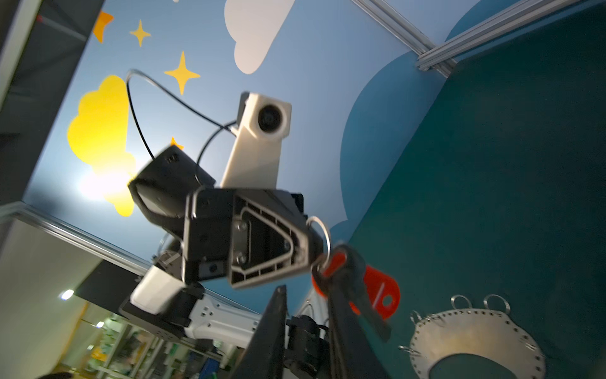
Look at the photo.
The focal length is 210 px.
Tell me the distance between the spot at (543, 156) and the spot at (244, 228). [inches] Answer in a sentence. The actual distance between the spot at (543, 156) and the spot at (244, 228) is close to 17.1 inches.
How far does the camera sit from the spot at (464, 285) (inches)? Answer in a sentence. The z-distance from the camera to the spot at (464, 285) is 12.8 inches.
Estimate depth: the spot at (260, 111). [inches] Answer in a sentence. From the lens, the spot at (260, 111) is about 6.2 inches away.
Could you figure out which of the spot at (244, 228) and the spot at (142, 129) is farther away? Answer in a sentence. Seen from the camera, of the spot at (244, 228) and the spot at (142, 129) the further one is the spot at (142, 129).
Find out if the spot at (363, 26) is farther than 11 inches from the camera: Yes.
